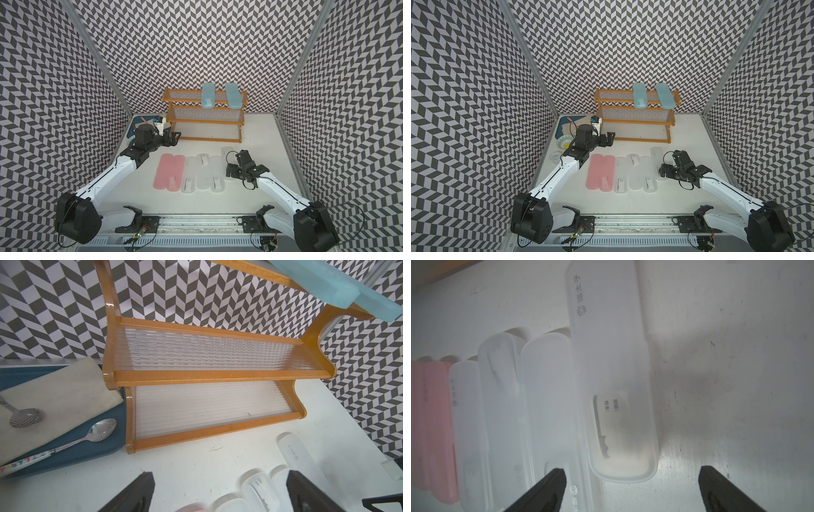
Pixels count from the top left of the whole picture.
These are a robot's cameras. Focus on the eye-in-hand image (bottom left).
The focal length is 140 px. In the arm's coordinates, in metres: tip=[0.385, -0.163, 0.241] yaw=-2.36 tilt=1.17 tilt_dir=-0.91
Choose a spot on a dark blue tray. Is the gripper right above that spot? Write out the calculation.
Dark blue tray: at (87, 452)
Spot straight below the gripper: (179, 501)
Gap right in the image ≈ -0.179 m
Gap up in the image ≈ 0.066 m
Image right, in the arm's axes = (cos(yaw), sin(yaw)) = (cos(-2.36), sin(-2.36)) = (-0.710, -0.704)
Image up, in the arm's axes = (-sin(yaw), cos(yaw)) = (0.704, -0.710)
Move = gap right × image right + gap up × image up = -0.179 × (-0.710, -0.704) + 0.066 × (0.704, -0.710) = (0.174, 0.079) m
Target = tip + move = (0.385, -0.163) + (0.174, 0.079) = (0.559, -0.084) m
Length of the move = √(0.174² + 0.079²) = 0.191 m
Lined up (within 0.02 m)? 0.191 ≥ 0.02, so no
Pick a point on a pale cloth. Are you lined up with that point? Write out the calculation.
Pale cloth: at (54, 395)
Spot straight below the gripper: (179, 501)
Gap right in the image ≈ -0.273 m
Gap up in the image ≈ 0.158 m
Image right, in the arm's axes = (cos(yaw), sin(yaw)) = (cos(-2.36), sin(-2.36)) = (-0.710, -0.704)
Image up, in the arm's axes = (-sin(yaw), cos(yaw)) = (0.704, -0.710)
Move = gap right × image right + gap up × image up = -0.273 × (-0.710, -0.704) + 0.158 × (0.704, -0.710) = (0.305, 0.080) m
Target = tip + move = (0.385, -0.163) + (0.305, 0.080) = (0.690, -0.083) m
Length of the move = √(0.305² + 0.080²) = 0.315 m
Lined up (within 0.02 m)? 0.315 ≥ 0.02, so no
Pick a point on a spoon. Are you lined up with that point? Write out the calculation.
Spoon: at (100, 427)
Spot straight below the gripper: (179, 501)
Gap right in the image ≈ -0.169 m
Gap up in the image ≈ 0.104 m
Image right, in the arm's axes = (cos(yaw), sin(yaw)) = (cos(-2.36), sin(-2.36)) = (-0.710, -0.704)
Image up, in the arm's axes = (-sin(yaw), cos(yaw)) = (0.704, -0.710)
Move = gap right × image right + gap up × image up = -0.169 × (-0.710, -0.704) + 0.104 × (0.704, -0.710) = (0.193, 0.045) m
Target = tip + move = (0.385, -0.163) + (0.193, 0.045) = (0.578, -0.118) m
Length of the move = √(0.193² + 0.045²) = 0.198 m
Lined up (within 0.02 m)? 0.198 ≥ 0.02, so no
